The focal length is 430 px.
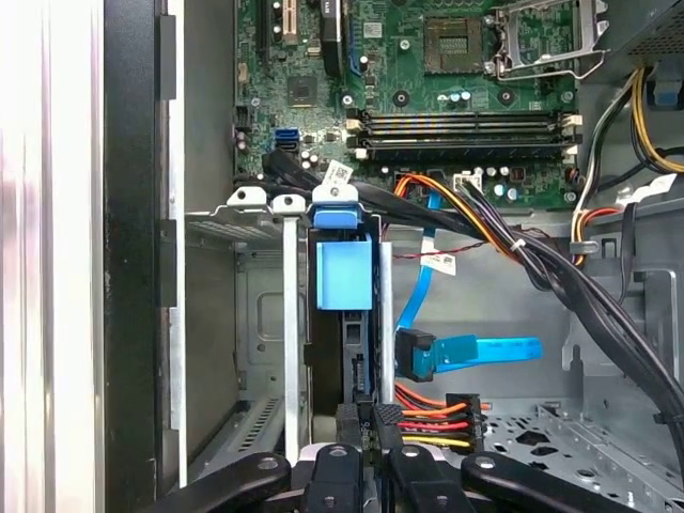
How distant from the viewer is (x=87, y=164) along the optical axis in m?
0.330

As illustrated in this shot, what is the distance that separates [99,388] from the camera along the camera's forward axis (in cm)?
32.6

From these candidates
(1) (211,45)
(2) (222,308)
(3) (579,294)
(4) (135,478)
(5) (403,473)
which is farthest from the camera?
(2) (222,308)

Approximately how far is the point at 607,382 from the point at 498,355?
0.439 feet

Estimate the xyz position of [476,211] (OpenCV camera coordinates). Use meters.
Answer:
(0.082, -0.030, 0.255)

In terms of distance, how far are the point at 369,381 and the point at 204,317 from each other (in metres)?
0.117

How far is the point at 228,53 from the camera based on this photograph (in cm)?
29.1

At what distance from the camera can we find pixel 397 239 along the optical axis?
0.314 meters

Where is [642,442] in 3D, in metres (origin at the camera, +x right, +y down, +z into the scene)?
(0.176, 0.105, 0.243)

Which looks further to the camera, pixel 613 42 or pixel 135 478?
pixel 613 42

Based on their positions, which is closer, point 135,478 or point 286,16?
point 135,478

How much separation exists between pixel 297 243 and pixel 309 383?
0.182 feet

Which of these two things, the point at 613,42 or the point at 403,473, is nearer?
the point at 403,473

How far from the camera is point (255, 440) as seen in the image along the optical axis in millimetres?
219

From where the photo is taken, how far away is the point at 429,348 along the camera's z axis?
190mm

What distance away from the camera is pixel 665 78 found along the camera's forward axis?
0.993ft

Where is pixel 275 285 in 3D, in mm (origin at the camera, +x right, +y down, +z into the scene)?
(-48, 19, 318)

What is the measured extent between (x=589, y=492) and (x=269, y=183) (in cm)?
21.1

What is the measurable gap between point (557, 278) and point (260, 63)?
247 millimetres

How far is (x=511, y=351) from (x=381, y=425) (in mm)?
82

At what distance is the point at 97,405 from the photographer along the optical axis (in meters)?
0.327

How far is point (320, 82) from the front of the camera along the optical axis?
30.6cm

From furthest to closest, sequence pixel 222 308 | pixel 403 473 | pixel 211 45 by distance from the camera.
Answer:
1. pixel 222 308
2. pixel 211 45
3. pixel 403 473
